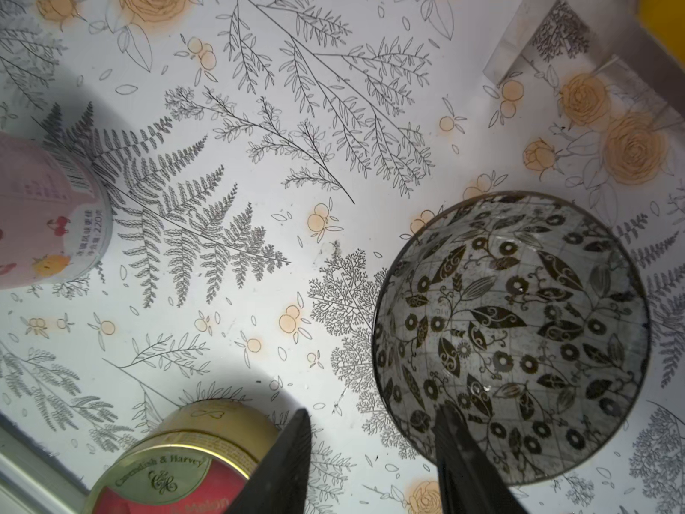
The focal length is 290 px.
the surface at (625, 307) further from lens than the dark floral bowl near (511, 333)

No.

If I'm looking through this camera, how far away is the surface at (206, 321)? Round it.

It's 18 centimetres away.

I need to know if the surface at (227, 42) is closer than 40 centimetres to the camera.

Yes.

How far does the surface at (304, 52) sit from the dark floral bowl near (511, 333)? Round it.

Straight line: 19 centimetres.

